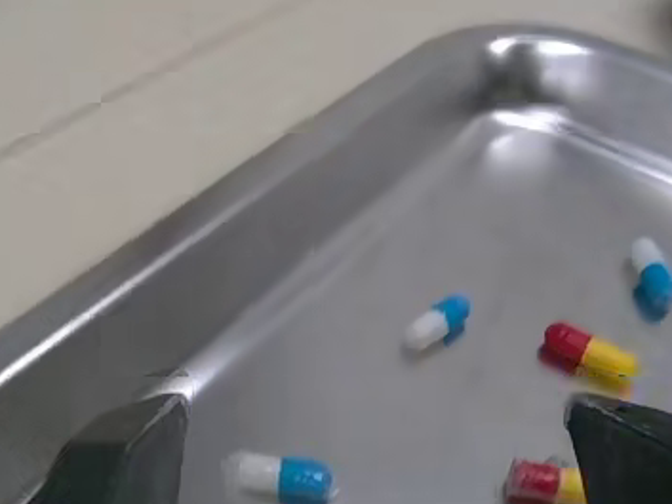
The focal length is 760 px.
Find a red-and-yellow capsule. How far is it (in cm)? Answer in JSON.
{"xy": [570, 347], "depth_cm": 17.9}
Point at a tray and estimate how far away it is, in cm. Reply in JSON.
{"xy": [497, 166], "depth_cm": 23.3}
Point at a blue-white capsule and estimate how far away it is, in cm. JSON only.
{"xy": [653, 280], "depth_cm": 19.4}
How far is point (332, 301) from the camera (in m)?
0.191
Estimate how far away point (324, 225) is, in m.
0.205
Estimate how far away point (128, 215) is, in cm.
20.9
